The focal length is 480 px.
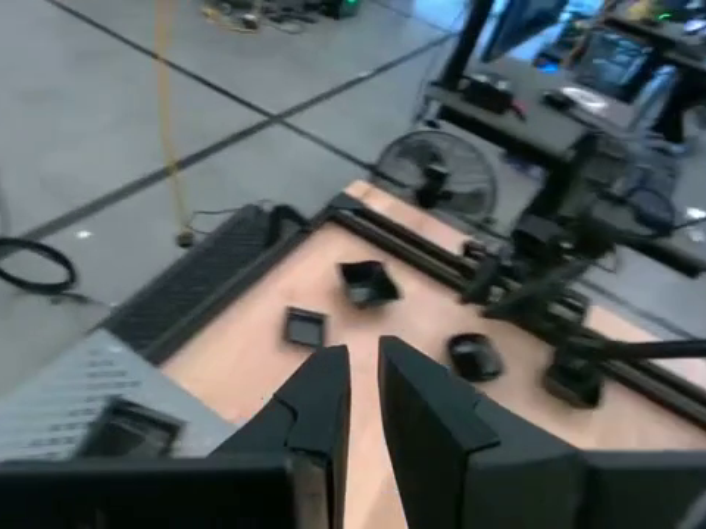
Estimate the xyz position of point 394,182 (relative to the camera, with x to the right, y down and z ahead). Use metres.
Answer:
(0.184, -0.368, 2.184)

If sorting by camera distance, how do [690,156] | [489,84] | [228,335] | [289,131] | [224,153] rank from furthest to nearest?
[690,156], [289,131], [224,153], [489,84], [228,335]

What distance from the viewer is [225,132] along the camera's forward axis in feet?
8.895

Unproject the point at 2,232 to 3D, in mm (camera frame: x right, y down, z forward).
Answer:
(-1322, -120, 1682)

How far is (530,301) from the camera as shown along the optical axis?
0.599 m

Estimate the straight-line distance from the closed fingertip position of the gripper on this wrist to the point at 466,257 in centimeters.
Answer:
59.6

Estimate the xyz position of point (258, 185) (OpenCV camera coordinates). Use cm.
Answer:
(-49.1, -40.4, 242.4)

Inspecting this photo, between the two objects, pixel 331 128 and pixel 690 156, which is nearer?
pixel 331 128

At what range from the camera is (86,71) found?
2.764 metres

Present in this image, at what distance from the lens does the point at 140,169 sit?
7.338 feet

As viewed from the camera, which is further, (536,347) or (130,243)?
(130,243)

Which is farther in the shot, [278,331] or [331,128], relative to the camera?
[331,128]

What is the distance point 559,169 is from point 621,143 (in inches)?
12.14

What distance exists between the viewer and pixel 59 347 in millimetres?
1414

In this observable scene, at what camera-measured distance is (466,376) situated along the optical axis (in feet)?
2.301

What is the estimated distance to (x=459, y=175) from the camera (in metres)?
2.102

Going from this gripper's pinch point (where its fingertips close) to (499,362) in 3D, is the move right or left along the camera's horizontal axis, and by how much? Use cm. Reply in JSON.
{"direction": "right", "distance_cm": 21.4}

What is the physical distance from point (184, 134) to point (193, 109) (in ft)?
0.994

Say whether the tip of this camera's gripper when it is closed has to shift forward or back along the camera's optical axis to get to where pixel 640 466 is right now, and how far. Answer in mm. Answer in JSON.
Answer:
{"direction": "back", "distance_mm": 74}

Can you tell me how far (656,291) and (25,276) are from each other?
3.087 m

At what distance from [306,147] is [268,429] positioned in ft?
9.536

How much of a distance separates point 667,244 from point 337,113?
2.554 meters

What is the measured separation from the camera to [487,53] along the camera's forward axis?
1.062 meters

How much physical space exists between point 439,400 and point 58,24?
4013 millimetres

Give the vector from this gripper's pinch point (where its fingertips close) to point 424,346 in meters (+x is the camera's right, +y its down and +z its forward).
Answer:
(0.106, 0.105, 0.628)

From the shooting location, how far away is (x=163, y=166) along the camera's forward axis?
231.0 centimetres

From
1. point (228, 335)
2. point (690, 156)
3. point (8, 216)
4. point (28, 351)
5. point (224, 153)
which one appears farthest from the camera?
point (690, 156)
